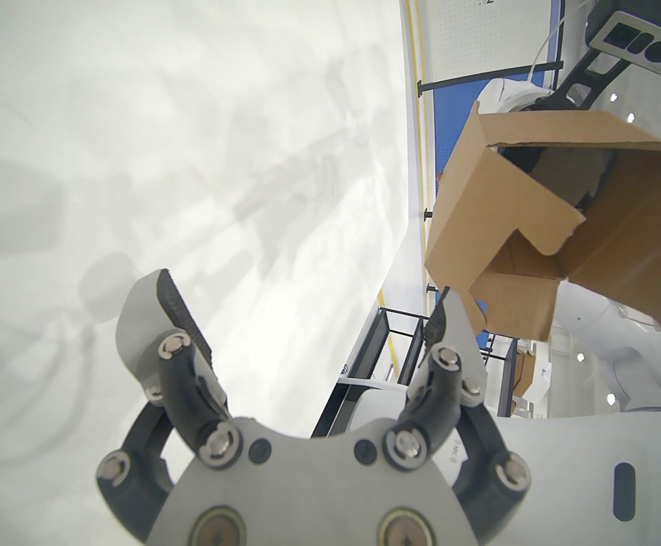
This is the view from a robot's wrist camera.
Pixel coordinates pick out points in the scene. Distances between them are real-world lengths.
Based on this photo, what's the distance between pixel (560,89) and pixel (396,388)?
roughly 23.7 inches

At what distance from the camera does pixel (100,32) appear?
roughly 4.2 inches

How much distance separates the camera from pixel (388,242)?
roughly 22.0 inches

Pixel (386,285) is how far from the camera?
roughly 93.7 inches

